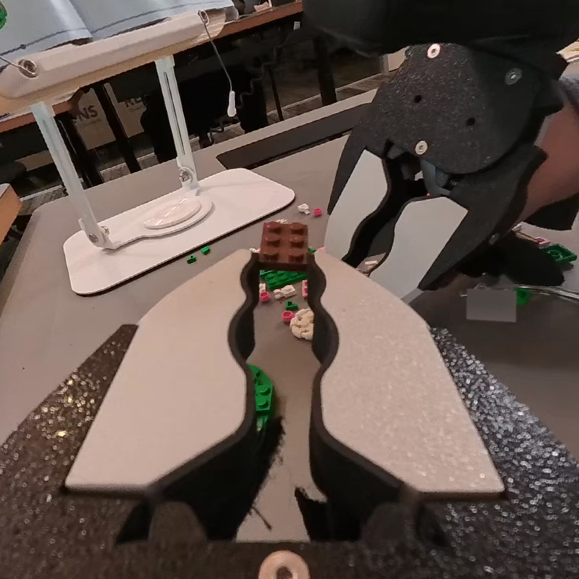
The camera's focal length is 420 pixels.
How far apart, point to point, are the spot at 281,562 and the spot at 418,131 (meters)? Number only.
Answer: 0.186
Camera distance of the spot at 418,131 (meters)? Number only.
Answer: 0.193
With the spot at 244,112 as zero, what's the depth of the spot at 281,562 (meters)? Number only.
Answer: -2.019
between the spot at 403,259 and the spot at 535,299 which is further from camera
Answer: spot at 535,299
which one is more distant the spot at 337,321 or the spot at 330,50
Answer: spot at 330,50
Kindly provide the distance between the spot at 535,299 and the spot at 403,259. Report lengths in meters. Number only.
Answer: 0.087
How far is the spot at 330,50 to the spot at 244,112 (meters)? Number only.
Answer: 0.497
